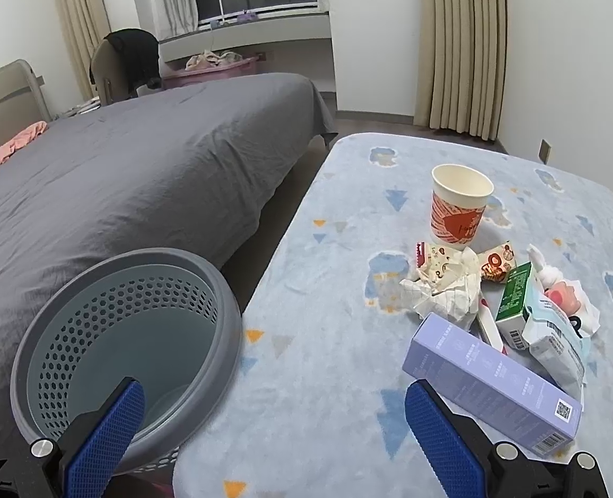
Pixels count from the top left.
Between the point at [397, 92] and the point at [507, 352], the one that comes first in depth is the point at [507, 352].
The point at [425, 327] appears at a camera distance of 8.7 inches.
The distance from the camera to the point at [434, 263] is 11.9 inches.
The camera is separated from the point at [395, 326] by 10.8 inches.
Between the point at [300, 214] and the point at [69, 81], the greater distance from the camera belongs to the point at [69, 81].
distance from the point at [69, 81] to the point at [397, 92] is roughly 104.3 inches
